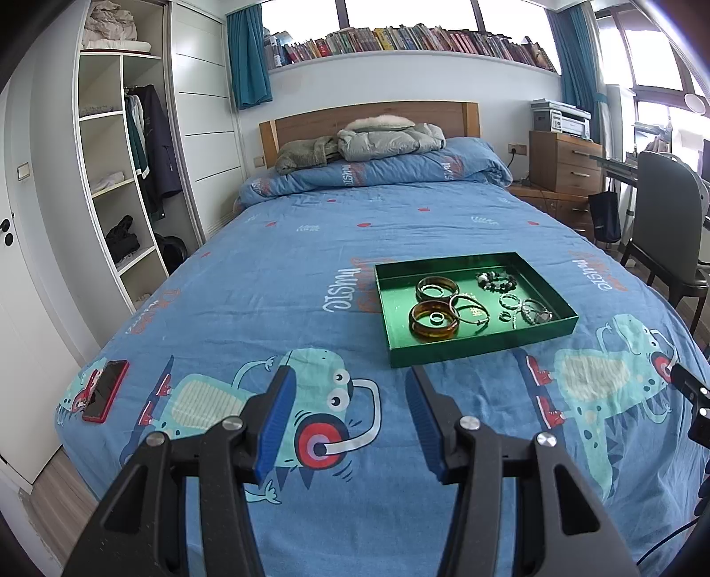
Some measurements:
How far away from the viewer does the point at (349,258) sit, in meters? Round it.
Approximately 0.62m.

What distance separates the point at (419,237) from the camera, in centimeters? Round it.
69cm.

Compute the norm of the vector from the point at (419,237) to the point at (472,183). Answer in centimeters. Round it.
It's about 93cm.

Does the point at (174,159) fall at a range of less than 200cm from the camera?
yes

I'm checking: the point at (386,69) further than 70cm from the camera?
yes

